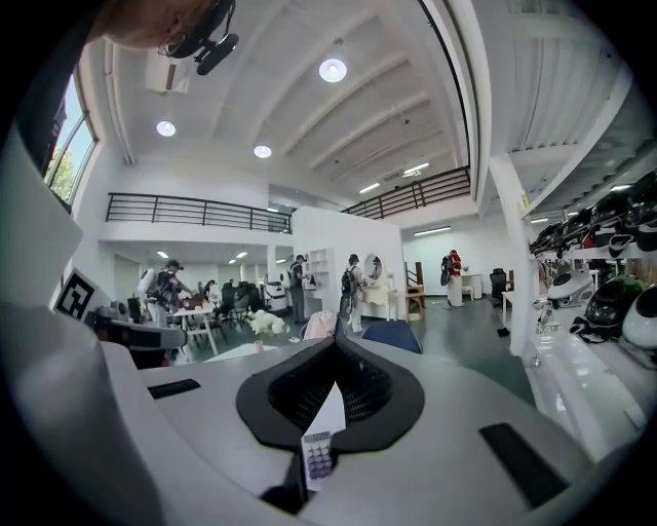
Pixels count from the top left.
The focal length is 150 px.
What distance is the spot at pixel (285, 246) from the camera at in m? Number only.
5.28
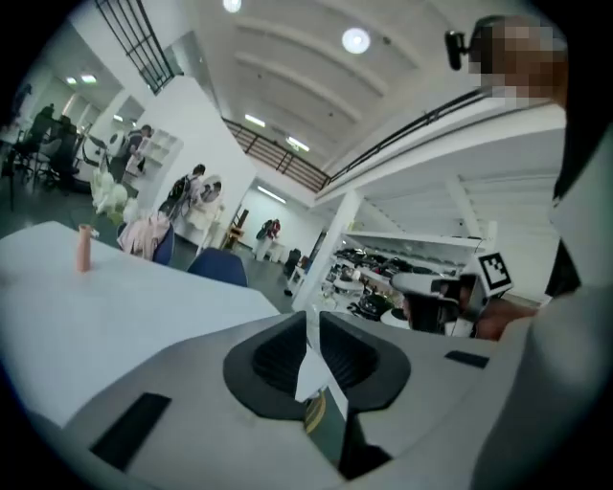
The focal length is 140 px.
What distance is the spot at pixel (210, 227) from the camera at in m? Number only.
2.34
